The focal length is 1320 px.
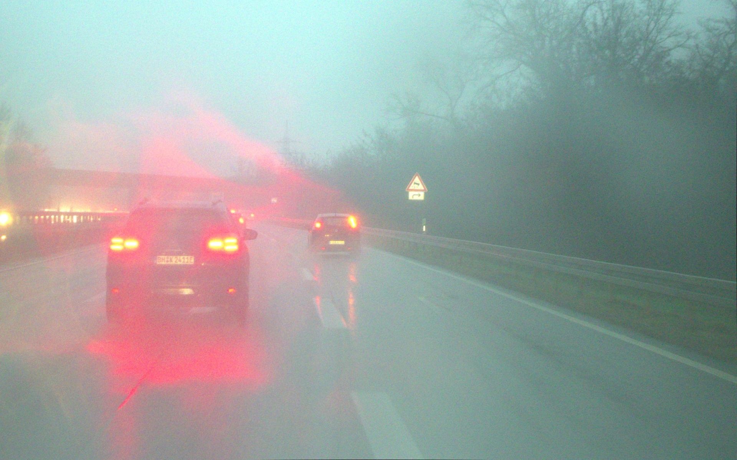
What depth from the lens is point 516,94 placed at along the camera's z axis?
1969 inches

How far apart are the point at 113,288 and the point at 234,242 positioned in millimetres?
1559

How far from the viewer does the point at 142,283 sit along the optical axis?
15851mm

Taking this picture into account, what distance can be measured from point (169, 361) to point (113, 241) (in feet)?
5.19

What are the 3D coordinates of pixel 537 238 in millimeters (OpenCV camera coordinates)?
(6539, 499, 50266)

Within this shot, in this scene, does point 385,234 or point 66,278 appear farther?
point 385,234

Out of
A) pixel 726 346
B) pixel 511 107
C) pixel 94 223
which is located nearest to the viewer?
pixel 726 346

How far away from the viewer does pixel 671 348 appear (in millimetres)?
15009

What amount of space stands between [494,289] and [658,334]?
111 feet

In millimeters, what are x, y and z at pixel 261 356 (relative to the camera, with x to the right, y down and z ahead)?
(-1260, 1578, 15873)

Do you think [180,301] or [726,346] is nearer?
[726,346]

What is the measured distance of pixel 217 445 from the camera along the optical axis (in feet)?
28.5

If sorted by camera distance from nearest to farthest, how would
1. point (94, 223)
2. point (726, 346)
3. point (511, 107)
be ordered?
1. point (726, 346)
2. point (94, 223)
3. point (511, 107)

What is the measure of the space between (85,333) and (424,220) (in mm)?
35198

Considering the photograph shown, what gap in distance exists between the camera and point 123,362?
51.5 feet

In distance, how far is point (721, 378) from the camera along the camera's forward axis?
1246 centimetres

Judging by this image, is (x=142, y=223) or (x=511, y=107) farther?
(x=511, y=107)

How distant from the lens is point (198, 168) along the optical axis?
1591 centimetres

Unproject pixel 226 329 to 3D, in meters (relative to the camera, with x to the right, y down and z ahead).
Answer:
(-1.68, 1.24, 15.88)

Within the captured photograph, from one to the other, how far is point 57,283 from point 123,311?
33.5 inches

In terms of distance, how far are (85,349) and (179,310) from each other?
3.94 ft

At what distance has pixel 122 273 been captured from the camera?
1592 cm

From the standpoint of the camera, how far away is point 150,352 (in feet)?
51.9
